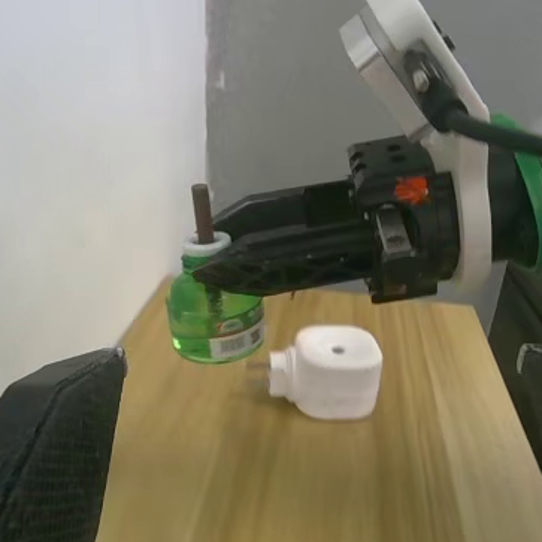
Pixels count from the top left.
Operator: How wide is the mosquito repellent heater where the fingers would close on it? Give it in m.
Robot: 0.073 meters
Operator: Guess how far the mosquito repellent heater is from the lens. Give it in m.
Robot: 0.372 meters
